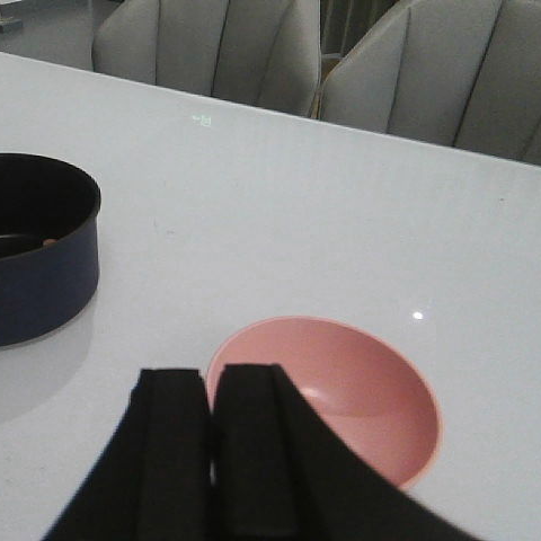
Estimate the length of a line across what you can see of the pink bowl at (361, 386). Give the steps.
Actual size ≈ 13.3 cm
Edge pixels: (227, 340), (440, 435)
Size in pixels = √((440 - 227)² + (435 - 340)²) = 233 px
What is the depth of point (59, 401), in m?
0.381
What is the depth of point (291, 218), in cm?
60.7
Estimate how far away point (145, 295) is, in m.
0.481
